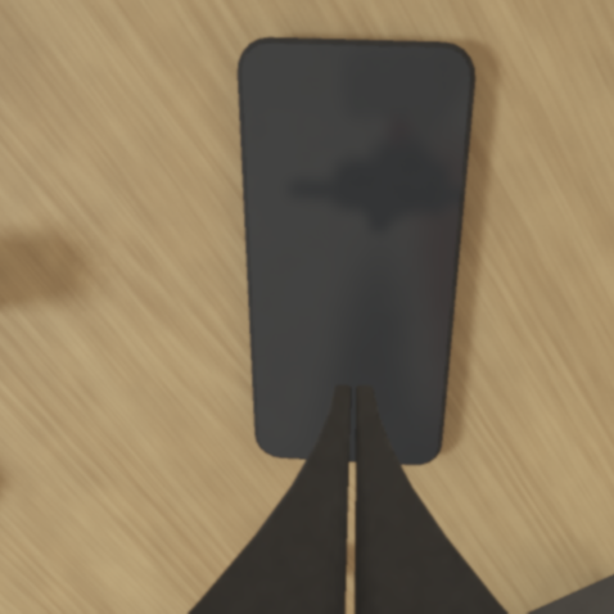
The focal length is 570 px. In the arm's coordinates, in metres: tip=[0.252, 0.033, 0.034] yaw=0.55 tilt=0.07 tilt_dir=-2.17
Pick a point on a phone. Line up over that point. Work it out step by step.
Phone: at (352, 231)
Going straight down, the gripper lands at: (369, 278)
Error right in the picture ≈ -0.006 m
Error up in the picture ≈ 0.017 m
Picture right, in the arm's axes = (cos(yaw), sin(yaw)) = (cos(0.55), sin(0.55)) = (0.853, 0.523)
Picture up, in the arm's axes = (-sin(yaw), cos(yaw)) = (-0.523, 0.853)
Move = error right × picture right + error up × picture up = -0.006 × (0.853, 0.523) + 0.017 × (-0.523, 0.853) = (-0.014, 0.011) m
Target = tip + move = (0.252, 0.033) + (-0.014, 0.011) = (0.238, 0.044) m
Length of the move = √((-0.014)² + 0.011²) = 0.018 m
Lined up before moving (within 0.02 m)? 0.018 < 0.02, so yes
